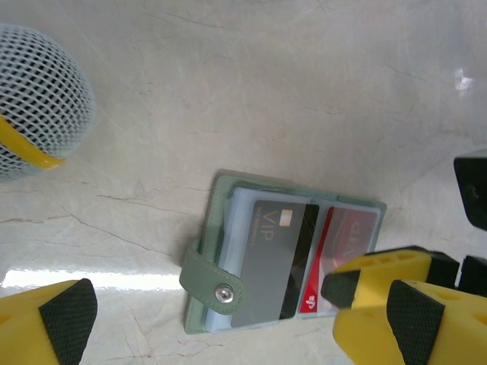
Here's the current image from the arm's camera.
The lateral correction needed for the dark VIP credit card at (281, 231) is to the right.
The lateral correction needed for the red credit card at (348, 228) is to the right.
The lateral correction needed for the card holder at (202, 279) is to the left.
